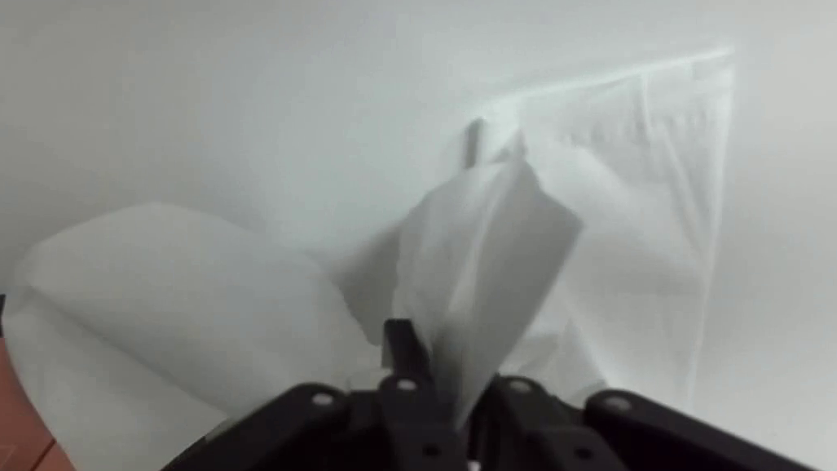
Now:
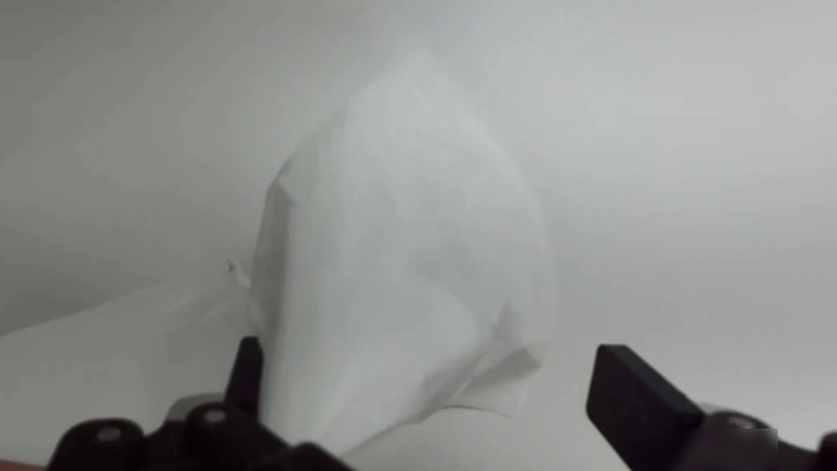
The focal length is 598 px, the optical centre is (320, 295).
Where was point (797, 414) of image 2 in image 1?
out of view
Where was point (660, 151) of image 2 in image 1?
out of view
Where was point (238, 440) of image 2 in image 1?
on the gripper
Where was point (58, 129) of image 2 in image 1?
out of view
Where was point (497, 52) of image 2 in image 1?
out of view
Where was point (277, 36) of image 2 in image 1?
out of view
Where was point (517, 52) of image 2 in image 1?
out of view
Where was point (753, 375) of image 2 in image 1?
out of view
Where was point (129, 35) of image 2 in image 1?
out of view
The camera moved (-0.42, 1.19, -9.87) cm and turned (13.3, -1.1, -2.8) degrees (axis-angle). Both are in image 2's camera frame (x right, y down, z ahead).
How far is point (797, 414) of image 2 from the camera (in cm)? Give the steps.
Match in image 1: out of view, so can't triangulate
Depth ≈ 31.7 cm
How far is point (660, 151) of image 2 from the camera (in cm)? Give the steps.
Match in image 1: out of view, so can't triangulate
Depth ≈ 29.0 cm
